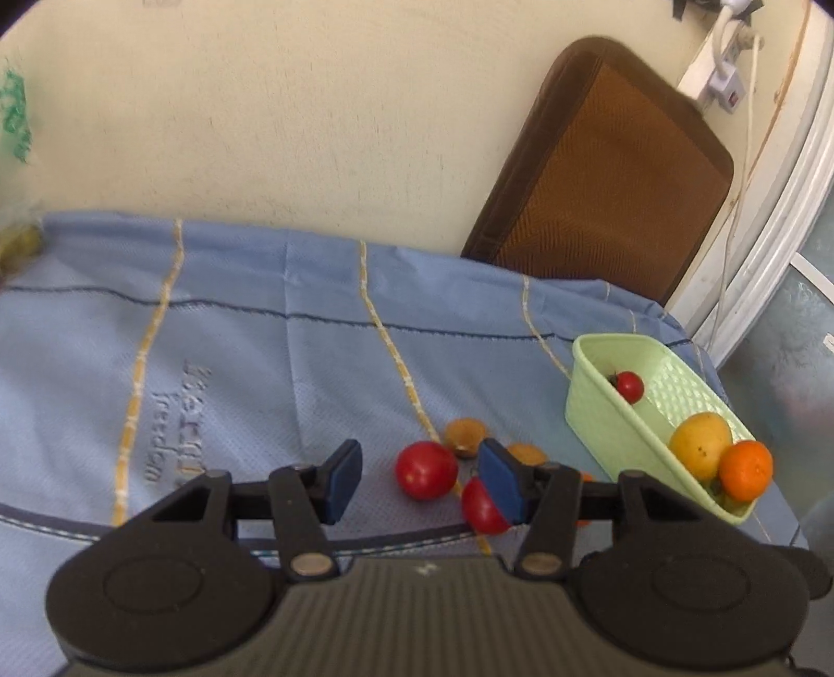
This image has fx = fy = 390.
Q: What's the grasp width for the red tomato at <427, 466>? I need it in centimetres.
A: 2.8
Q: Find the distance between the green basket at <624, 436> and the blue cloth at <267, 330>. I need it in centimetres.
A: 23.3
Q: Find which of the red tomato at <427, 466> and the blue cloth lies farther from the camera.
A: blue cloth
